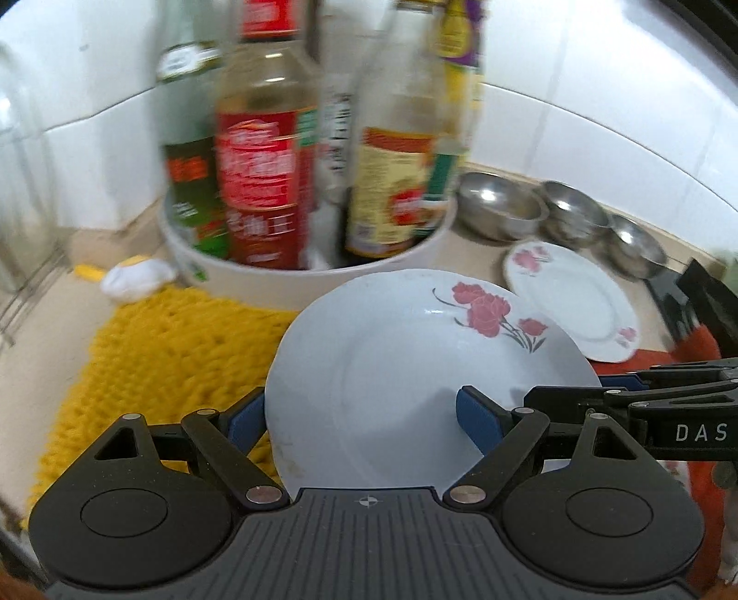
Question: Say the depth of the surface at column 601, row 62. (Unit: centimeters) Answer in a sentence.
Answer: The surface at column 601, row 62 appears at a camera distance of 29.4 centimetres.

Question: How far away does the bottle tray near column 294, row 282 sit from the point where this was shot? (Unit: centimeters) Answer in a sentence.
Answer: Measured from the camera, the bottle tray near column 294, row 282 is 23.8 centimetres away.

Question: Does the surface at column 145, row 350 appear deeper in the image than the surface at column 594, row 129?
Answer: No.

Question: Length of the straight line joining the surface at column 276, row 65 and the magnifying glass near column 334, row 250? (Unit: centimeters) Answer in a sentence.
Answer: No magnifying glass in view, so I can't say.

